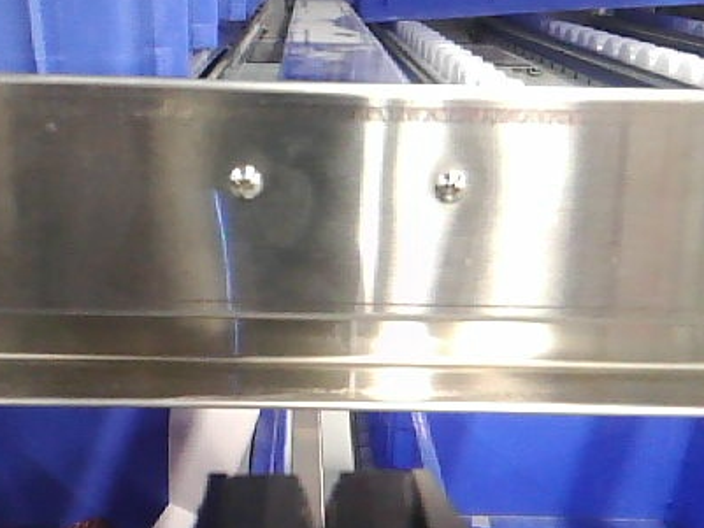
How much greater is the camera distance to pixel (483, 511) than to pixel (243, 241) in cm? 72.0
Could you estimate how far pixel (41, 441) is from the camera in cm? 90.4
Estimate the distance that separates pixel (27, 388) and pixel (158, 218). (Unit: cm) 7.0
Which has the larger distance to the camera, pixel (27, 388) or pixel (107, 483)? pixel (107, 483)
What distance is there between pixel (243, 241) and pixel (483, 511) in cm? 79.3
Range to pixel (158, 218) in cm? 24.4
